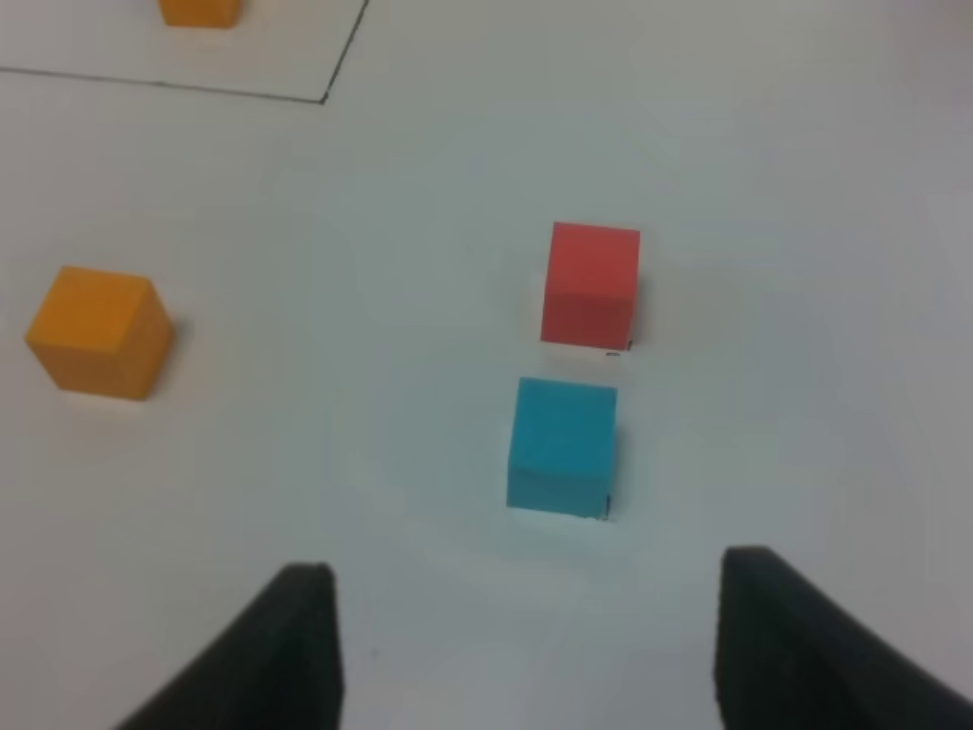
The blue block located at column 563, row 446: left or right of the hand? Answer: right
